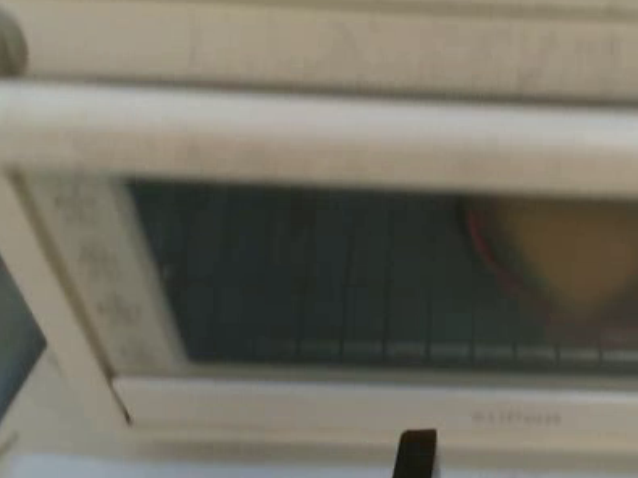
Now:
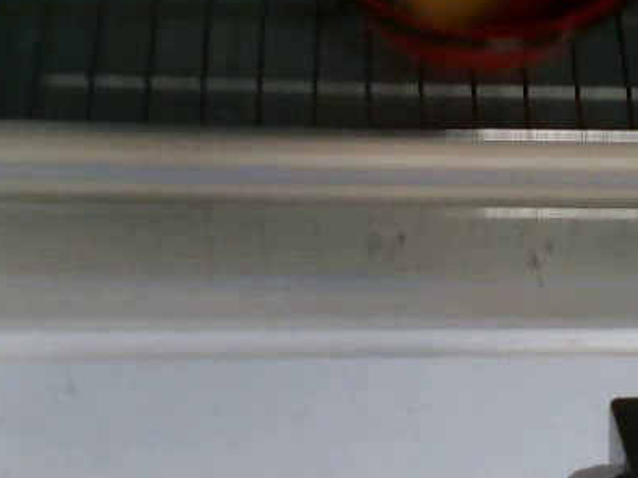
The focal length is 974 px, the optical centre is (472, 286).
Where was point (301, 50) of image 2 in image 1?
[459, 318]
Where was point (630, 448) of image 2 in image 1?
on the gripper
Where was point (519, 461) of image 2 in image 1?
out of view
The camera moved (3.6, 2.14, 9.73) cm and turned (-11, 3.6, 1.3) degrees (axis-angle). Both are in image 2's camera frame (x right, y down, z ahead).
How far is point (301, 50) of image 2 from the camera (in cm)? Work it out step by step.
In image 1: (459, 318)
Lens distortion: small
Without the rotation = (459, 318) rotated by (11, -3.6, -1.3) degrees = (396, 130)
Disparity in x = 396 − 301 = 95 px
Pixels from centre = 396 − 472 = -76 px
Depth = (focal length × move right − pixels from centre × move ahead) / disparity = (974 × 3.6 − (-76) × 9.73) / 95 = (3506.4 − (-739.48)) / 95 = 4245.88 / 95 = 44.7 cm
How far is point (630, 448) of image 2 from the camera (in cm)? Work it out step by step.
In image 1: it moves with the camera, so can't triangulate
Depth ≈ 15.2 cm
